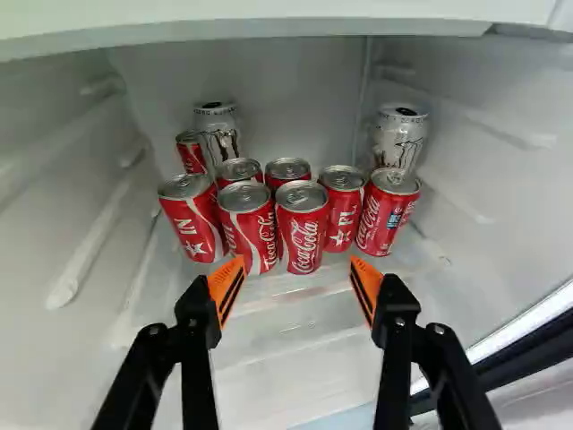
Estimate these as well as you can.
Question: How far would I have to move to get from the spot at pixel 521,76 to the fridge shelf located at 286,346 in a straight line?
Answer: 0.444 metres.

Question: How much farther off is the spot at pixel 306,146 than the spot at pixel 112,94?
Answer: 0.154 metres.

Question: Depth-wise, the fridge shelf located at 286,346 or the spot at pixel 235,290: which comes first?
Answer: The spot at pixel 235,290.

Question: What's the distance to the spot at pixel 513,283 from the camera position?
Answer: 0.210 metres.

Question: What depth would a depth sensor at the camera report for the spot at pixel 506,268?
Answer: 0.214 metres.

Question: Tell me if the spot at pixel 320,20 is nearer to the camera than 0.2 metres. True or false?
Answer: True.

Question: depth of the spot at pixel 521,76
Answer: 0.170 metres.

